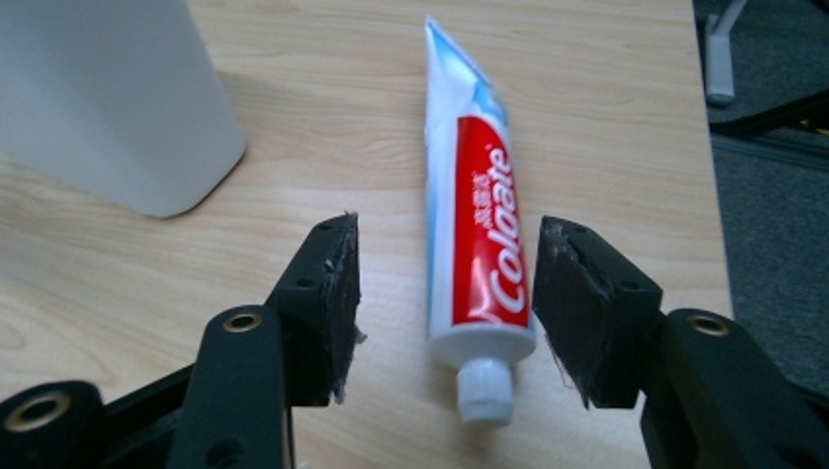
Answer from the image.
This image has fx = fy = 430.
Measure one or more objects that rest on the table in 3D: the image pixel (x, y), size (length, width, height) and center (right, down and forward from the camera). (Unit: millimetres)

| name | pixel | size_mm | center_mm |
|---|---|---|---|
| Colgate toothpaste tube | [479, 323] | [190, 35, 42] | [23, -17, 187] |

